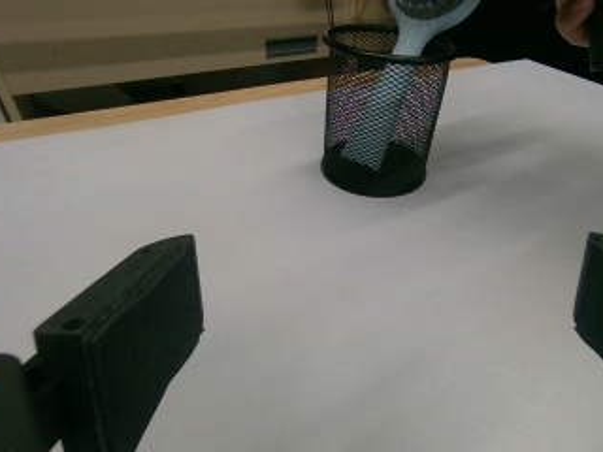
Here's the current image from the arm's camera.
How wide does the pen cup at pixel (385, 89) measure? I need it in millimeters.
76

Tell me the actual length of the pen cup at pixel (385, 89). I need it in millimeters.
129

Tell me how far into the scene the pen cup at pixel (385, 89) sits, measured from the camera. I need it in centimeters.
25.3

